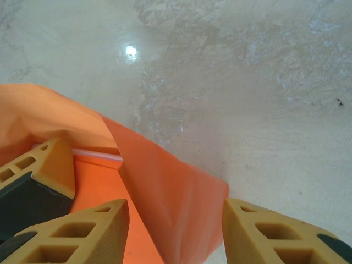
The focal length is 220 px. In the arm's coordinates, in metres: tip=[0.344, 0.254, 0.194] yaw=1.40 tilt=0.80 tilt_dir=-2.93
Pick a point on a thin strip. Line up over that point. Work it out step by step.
Thin strip: at (98, 155)
Spot straight below the gripper: (178, 208)
Error right in the picture ≈ -0.065 m
Error up in the picture ≈ 0.031 m
Picture right, in the arm's axes = (cos(yaw), sin(yaw)) = (cos(1.40), sin(1.40)) = (0.170, 0.985)
Picture up, in the arm's axes = (-sin(yaw), cos(yaw)) = (-0.985, 0.170)
Move = error right × picture right + error up × picture up = -0.065 × (0.170, 0.985) + 0.031 × (-0.985, 0.170) = (-0.042, -0.059) m
New position = tip + move = (0.344, 0.254) + (-0.042, -0.059) = (0.302, 0.195) m
Length of the move = √((-0.042)² + (-0.059)²) = 0.072 m
Lined up already (within 0.02 m)? 0.072 ≥ 0.02, so no
